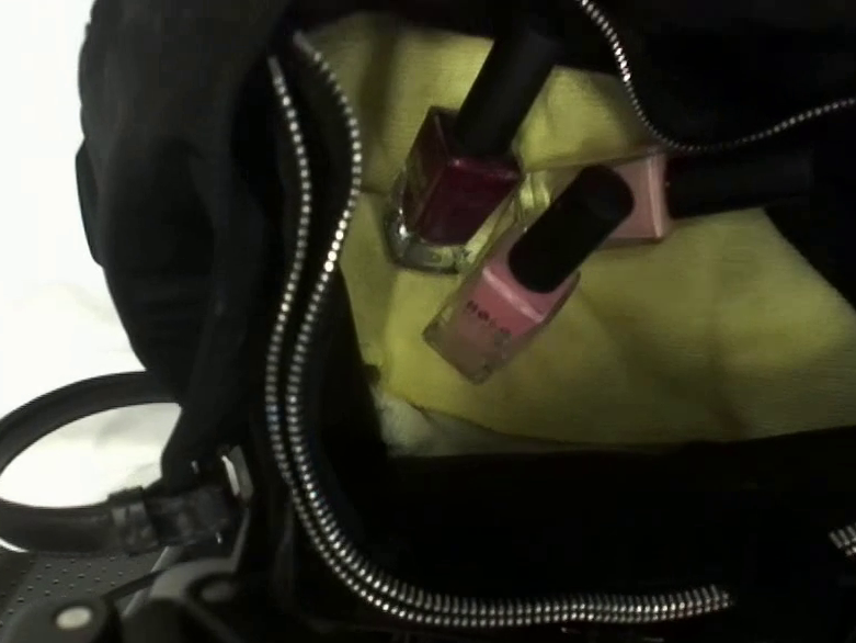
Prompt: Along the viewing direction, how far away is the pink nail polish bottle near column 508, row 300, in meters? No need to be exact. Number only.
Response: 0.24

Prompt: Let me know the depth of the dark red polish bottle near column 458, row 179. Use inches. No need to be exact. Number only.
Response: 9

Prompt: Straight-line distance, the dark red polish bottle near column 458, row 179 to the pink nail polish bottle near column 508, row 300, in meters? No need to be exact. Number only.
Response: 0.04

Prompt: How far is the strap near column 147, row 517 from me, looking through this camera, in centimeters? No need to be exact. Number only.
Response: 20

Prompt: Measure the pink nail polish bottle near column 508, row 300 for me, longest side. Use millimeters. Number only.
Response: 80

